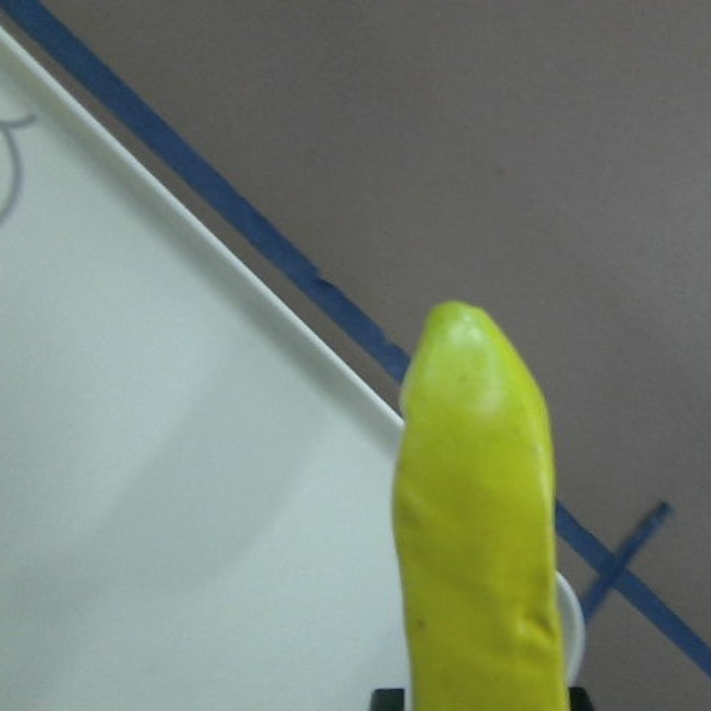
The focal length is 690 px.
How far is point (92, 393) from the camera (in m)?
0.221
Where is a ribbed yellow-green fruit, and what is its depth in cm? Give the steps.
Pixel: (476, 544)
Edge pixels: (395, 513), (553, 503)
Size in pixels = √((553 − 395)² + (513 − 503)²) = 158 px
Physical size ≈ 3.5 cm
Depth = focal length × physical size ÷ size in pixels = 690 × 3.5 ÷ 158 = 15.3 cm
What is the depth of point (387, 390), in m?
0.255
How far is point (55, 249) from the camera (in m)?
0.215
